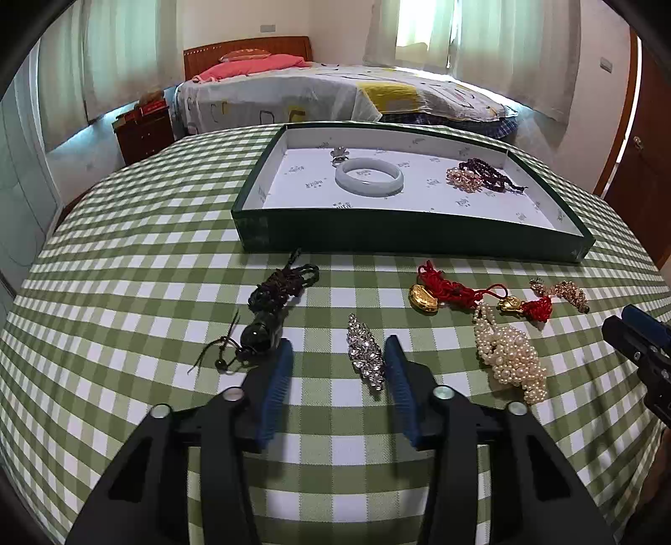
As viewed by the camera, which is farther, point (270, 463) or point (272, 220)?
point (272, 220)

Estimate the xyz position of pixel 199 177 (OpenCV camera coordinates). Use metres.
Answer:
(-0.171, -0.126, 0.263)

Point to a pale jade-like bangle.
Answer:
(369, 177)

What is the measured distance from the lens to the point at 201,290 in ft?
0.502

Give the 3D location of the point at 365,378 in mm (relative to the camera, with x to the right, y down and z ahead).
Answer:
(13, 48, 120)

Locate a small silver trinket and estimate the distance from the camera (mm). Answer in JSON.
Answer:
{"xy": [339, 156], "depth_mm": 272}

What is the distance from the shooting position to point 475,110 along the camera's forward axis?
2.764 feet

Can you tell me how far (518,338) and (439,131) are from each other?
522 millimetres

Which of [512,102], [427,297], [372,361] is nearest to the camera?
[372,361]

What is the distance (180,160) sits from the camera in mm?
311

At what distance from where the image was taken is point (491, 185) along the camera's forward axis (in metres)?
0.260

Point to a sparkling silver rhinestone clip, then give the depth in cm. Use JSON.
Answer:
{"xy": [366, 352], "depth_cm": 12.6}

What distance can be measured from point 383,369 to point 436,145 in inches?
12.44

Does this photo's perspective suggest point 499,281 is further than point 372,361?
Yes

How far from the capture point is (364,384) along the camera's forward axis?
4.69 inches

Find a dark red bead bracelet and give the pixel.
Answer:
(488,174)

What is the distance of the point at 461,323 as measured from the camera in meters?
0.143

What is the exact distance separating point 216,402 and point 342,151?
0.904 ft

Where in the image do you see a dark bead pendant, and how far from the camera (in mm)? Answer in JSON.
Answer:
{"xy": [268, 310], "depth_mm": 137}

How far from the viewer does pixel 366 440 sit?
10.1cm

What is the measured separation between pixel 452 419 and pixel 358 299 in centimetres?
9.8

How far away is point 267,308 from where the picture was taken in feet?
0.454
